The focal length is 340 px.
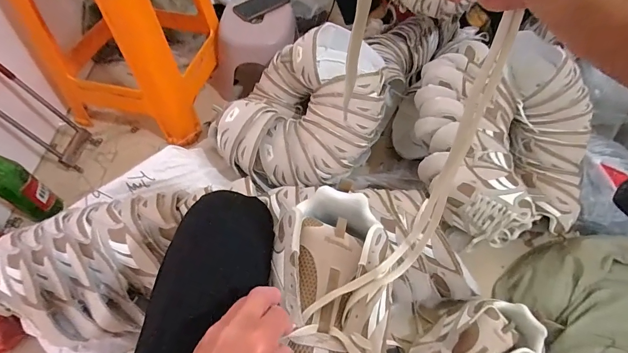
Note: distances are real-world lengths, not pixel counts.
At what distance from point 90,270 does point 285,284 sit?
372 mm

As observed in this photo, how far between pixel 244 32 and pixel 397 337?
91.8 centimetres

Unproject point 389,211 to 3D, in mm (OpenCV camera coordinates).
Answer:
(145, 68, 664)

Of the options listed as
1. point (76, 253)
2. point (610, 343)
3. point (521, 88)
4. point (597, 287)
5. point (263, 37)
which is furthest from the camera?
point (263, 37)

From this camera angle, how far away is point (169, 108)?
2.866 feet

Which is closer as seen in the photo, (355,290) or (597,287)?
(355,290)

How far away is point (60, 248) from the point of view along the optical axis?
533 millimetres

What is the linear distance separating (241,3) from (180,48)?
0.276 metres

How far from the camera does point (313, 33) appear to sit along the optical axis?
2.527 ft

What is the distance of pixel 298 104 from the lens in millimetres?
848

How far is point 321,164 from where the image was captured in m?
0.720

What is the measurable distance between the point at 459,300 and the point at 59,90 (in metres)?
1.124

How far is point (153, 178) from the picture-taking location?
722mm

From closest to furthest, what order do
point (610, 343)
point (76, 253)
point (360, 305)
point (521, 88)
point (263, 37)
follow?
1. point (360, 305)
2. point (76, 253)
3. point (610, 343)
4. point (521, 88)
5. point (263, 37)

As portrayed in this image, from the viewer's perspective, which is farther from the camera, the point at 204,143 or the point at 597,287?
the point at 204,143

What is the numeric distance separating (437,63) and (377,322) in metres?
0.652

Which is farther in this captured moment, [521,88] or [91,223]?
[521,88]

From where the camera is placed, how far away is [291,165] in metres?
0.716

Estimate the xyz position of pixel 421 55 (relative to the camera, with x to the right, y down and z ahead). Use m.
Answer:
(0.312, -0.353, 1.001)

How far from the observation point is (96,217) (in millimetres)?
557

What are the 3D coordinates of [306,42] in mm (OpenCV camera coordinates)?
(-18, -301, 772)

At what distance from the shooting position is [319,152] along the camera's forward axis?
71.9cm

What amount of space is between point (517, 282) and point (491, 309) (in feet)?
0.598
